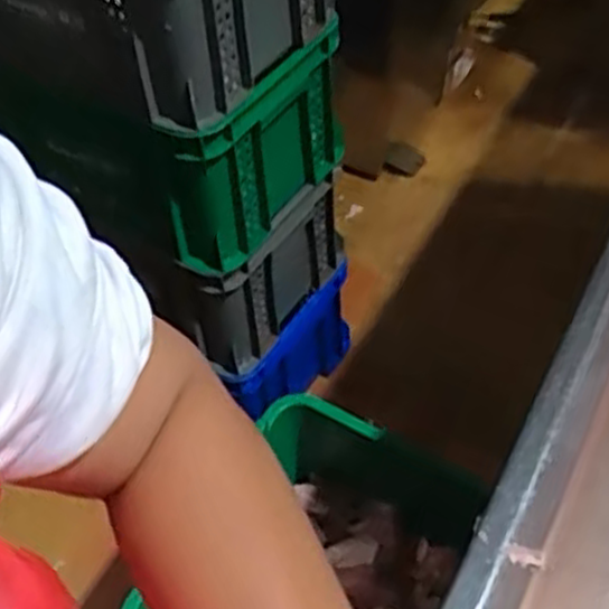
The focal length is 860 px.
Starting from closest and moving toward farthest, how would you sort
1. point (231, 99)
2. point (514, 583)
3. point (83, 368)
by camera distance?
point (83, 368) → point (514, 583) → point (231, 99)

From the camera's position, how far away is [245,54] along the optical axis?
1.069m

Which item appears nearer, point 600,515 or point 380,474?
point 600,515

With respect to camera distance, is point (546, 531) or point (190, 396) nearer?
point (190, 396)

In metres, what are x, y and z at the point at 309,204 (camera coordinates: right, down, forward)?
(0.008, -0.160, 1.360)

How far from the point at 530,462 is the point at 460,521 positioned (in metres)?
0.526

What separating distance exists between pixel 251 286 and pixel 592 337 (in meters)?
0.672

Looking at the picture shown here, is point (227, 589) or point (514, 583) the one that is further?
point (514, 583)

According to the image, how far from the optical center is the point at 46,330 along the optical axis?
0.302 meters

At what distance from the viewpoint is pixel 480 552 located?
0.576m

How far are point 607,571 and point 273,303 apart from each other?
85.4 cm

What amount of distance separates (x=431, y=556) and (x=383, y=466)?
127 mm

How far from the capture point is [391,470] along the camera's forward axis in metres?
1.136

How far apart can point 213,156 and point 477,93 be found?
47.62 inches

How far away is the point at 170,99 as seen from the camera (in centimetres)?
100.9

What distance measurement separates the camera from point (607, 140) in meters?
2.051

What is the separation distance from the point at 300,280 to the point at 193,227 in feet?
0.891

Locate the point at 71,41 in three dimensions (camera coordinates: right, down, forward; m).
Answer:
(-0.294, -0.331, 1.068)

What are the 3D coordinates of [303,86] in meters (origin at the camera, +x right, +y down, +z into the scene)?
(-0.001, -0.311, 1.206)

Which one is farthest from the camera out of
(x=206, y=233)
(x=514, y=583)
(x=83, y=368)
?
(x=206, y=233)

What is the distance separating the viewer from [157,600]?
37.2 centimetres

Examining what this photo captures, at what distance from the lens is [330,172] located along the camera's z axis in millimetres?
1355

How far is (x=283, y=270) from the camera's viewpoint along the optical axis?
4.463 ft
